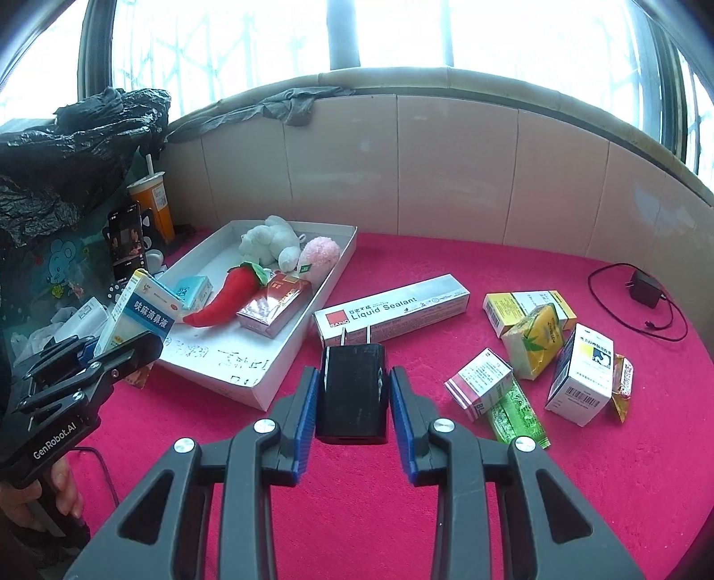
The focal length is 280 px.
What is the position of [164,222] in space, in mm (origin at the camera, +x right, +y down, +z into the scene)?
(-396, -169, 460)

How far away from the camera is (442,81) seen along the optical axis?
325mm

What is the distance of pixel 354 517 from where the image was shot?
15.3 cm

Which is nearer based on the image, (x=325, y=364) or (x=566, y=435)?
(x=325, y=364)

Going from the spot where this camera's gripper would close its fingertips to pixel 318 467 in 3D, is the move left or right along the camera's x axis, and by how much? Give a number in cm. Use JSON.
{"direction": "left", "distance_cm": 2.8}

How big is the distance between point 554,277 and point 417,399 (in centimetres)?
41.0

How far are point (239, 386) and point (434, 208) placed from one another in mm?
406

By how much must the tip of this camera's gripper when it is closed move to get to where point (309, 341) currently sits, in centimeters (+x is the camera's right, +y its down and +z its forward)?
(-4.9, 0.5, 16.6)

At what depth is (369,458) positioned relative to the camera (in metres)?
0.191

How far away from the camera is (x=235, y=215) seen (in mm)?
536

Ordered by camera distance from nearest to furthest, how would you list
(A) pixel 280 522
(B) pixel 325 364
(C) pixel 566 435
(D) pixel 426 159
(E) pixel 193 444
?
(E) pixel 193 444
(B) pixel 325 364
(A) pixel 280 522
(C) pixel 566 435
(D) pixel 426 159

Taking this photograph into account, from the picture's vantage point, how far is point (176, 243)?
0.487m

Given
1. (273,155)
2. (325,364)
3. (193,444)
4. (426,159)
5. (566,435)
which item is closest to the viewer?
(193,444)

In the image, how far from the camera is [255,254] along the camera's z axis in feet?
1.283

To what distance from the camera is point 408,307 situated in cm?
28.6

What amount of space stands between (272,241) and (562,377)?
0.401 m

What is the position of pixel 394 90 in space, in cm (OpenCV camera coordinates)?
(6.8, -35.6, 35.6)

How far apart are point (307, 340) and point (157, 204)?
0.440 m

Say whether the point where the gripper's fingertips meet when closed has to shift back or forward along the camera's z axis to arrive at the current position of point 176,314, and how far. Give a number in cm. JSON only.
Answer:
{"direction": "forward", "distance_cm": 2.5}

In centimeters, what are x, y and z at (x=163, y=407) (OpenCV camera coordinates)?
(-19.9, 10.9, 22.3)

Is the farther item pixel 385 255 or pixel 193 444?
pixel 385 255

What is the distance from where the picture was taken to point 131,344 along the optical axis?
122 millimetres

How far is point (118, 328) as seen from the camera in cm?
11.9

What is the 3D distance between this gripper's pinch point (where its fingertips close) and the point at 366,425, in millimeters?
31

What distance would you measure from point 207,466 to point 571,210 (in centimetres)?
57.8

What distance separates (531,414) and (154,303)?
299 mm

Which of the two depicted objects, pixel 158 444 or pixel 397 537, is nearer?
pixel 397 537
